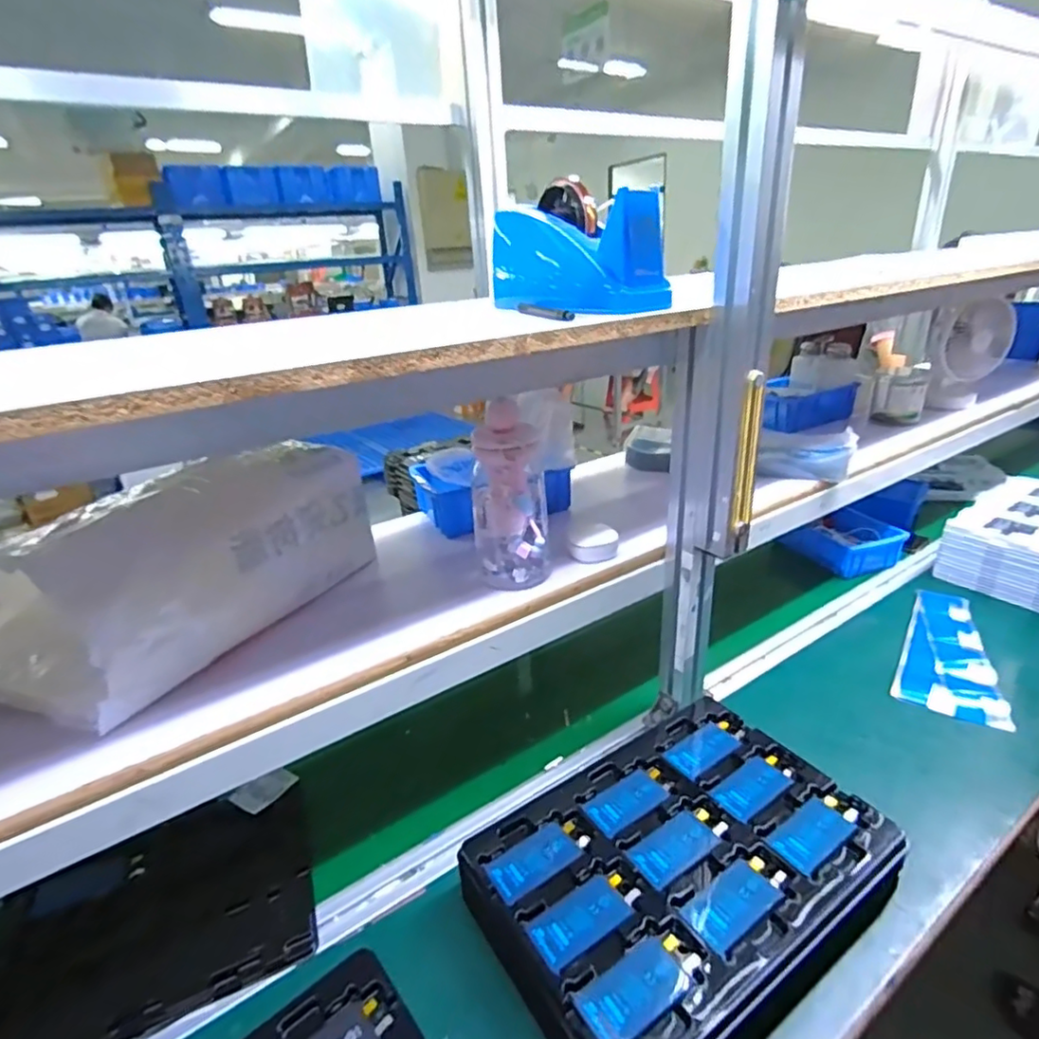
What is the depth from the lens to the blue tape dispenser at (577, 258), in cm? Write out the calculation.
Opposite edges: (491, 251), (663, 251)
Physical span across the line of sight ≈ 17.4 cm
Span in the image = 663 − 491 = 172 px
Focal length ≈ 600 px
Distance = focal length × physical span ÷ span in the image = 600 × 17.4 ÷ 172 = 60.7 cm
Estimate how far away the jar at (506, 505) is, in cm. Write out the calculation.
Opposite edges: (504, 397), (513, 590)
Physical span across the line of sight ≈ 19.8 cm
Span in the image = √((513 − 504)² + (590 − 397)²) = 193 px
Distance = focal length × physical span ÷ span in the image = 600 × 19.8 ÷ 193 = 61.6 cm
